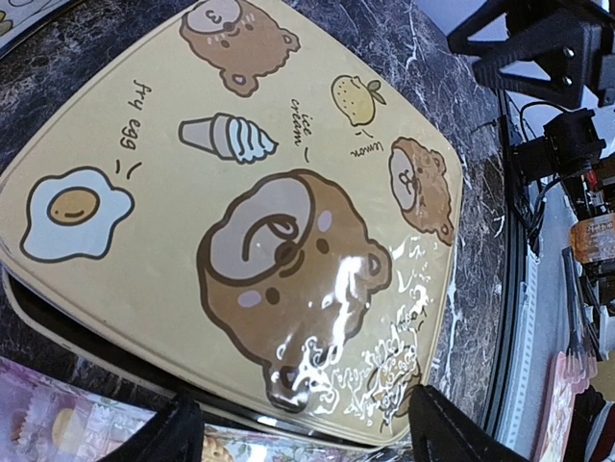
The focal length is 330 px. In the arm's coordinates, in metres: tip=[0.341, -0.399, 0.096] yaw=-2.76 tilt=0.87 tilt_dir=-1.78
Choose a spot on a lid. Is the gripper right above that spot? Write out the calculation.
Lid: pixel (240, 212)
Where the gripper would land: (288, 400)
Offset right in the picture ~ -0.017 m
Offset up in the picture ~ 0.064 m
Picture right, in the arm's axes = (cos(yaw), sin(yaw)) = (cos(-2.76), sin(-2.76)) = (-0.928, -0.372)
Picture up, in the arm's axes = (-sin(yaw), cos(yaw)) = (0.372, -0.928)
Move = offset right * picture right + offset up * picture up = -0.017 * (-0.928, -0.372) + 0.064 * (0.372, -0.928) = (0.040, -0.053) m
New position = tip + move = (0.341, -0.399) + (0.040, -0.053) = (0.381, -0.452) m
Length of the move = sqrt(0.040**2 + (-0.053)**2) = 0.066 m
Lined up (within 0.02 m)? 0.066 >= 0.02, so no
